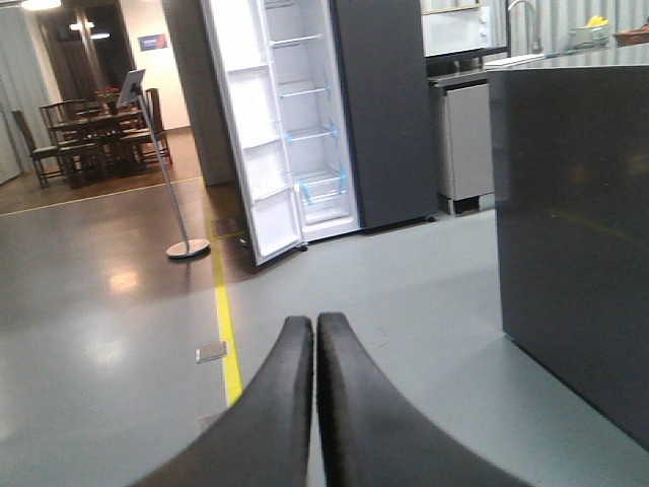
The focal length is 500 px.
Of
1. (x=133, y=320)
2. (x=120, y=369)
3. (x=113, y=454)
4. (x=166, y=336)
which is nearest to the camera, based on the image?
(x=113, y=454)

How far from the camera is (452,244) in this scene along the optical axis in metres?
2.56

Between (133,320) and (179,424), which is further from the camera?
(133,320)

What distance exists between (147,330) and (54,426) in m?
0.60

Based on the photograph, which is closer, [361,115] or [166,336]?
[166,336]

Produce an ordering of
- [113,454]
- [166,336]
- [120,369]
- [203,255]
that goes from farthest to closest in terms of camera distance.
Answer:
1. [203,255]
2. [166,336]
3. [120,369]
4. [113,454]

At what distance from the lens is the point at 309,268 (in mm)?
2571

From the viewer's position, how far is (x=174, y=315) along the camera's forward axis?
7.595ft

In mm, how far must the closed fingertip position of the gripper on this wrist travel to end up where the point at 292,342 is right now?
21

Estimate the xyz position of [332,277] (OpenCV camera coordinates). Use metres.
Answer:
(0.097, 0.267, 2.416)

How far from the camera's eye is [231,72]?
2.33m

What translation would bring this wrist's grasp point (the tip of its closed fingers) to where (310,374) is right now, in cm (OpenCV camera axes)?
(0.0, -0.2, -2.9)

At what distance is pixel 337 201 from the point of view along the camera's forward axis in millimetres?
2936

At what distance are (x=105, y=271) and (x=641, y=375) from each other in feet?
9.11

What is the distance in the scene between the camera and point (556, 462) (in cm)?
120.6

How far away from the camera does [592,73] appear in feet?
3.61

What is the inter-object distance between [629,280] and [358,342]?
1.27 metres

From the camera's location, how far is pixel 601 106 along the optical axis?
3.614ft

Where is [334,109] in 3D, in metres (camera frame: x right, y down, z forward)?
(0.124, -0.636, 2.815)

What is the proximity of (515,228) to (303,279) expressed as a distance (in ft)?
3.80

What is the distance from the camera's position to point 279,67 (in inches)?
119.91

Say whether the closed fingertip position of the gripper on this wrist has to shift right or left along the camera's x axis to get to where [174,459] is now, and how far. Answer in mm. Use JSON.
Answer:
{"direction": "left", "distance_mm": 18}

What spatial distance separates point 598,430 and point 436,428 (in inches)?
58.25

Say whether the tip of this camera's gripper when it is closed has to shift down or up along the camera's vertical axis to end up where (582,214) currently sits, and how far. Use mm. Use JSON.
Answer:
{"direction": "up", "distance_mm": 49}

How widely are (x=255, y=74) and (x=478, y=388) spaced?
1715 millimetres

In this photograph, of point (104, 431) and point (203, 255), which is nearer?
point (104, 431)

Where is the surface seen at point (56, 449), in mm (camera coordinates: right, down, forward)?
(-785, 699, 1551)
